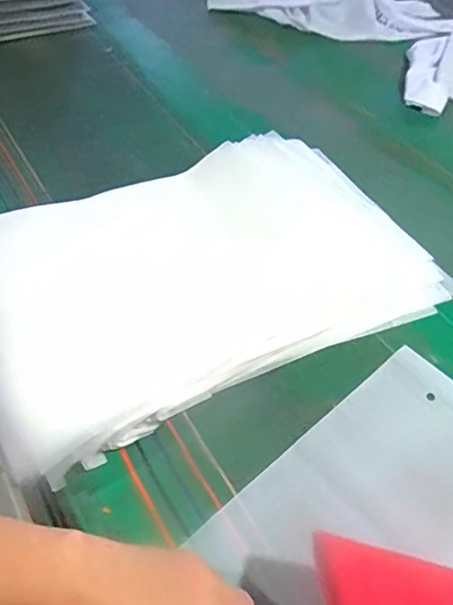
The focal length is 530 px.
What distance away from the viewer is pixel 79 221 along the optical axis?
58.1cm

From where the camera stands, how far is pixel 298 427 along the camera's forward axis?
47.2cm

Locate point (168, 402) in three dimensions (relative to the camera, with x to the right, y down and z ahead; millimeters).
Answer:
(-49, 84, 441)

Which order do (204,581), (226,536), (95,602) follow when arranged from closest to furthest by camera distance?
(95,602), (204,581), (226,536)

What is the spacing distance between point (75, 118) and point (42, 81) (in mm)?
96

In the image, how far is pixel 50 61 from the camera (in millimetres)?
1034

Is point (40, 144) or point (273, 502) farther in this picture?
point (40, 144)

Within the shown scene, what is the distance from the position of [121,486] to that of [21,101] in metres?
0.915

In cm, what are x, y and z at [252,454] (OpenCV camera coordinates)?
(2.2, 12.9, 44.9)

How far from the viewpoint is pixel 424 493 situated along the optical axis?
0.468m

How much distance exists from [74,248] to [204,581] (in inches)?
15.00

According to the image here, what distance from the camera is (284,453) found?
0.455 metres

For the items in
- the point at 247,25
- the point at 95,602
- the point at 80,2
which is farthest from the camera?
the point at 247,25

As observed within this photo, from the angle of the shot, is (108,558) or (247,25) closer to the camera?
(108,558)

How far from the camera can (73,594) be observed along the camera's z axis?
279 millimetres

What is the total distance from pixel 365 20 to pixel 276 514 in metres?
0.966

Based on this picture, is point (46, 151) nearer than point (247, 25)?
No

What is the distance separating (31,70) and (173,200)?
1.976 feet

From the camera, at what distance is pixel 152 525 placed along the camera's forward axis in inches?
16.24

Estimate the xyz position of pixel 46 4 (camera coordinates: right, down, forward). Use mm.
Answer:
(-313, -518, 940)

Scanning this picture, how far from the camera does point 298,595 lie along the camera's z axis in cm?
37.9

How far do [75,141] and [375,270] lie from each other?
85.8 centimetres

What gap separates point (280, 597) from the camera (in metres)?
0.377
